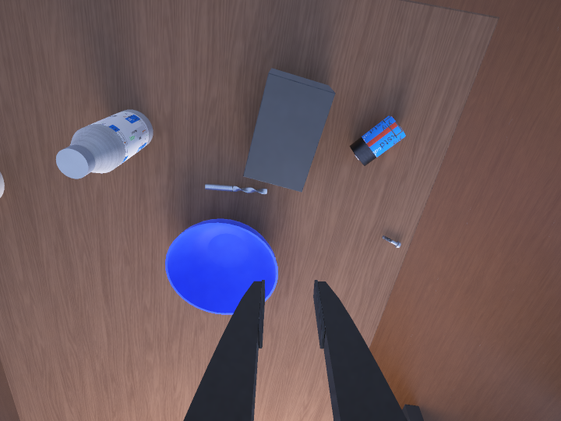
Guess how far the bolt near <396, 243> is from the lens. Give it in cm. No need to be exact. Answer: 50 cm
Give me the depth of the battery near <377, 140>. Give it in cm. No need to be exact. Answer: 41 cm
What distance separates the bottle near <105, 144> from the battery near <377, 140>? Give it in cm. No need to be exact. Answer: 30 cm
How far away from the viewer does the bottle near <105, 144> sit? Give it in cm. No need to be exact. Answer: 34 cm
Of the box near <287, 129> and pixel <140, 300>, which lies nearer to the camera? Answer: The box near <287, 129>
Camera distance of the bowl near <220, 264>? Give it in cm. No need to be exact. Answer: 53 cm
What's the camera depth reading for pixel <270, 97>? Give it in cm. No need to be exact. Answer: 35 cm
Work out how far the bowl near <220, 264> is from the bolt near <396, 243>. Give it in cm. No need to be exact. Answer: 27 cm
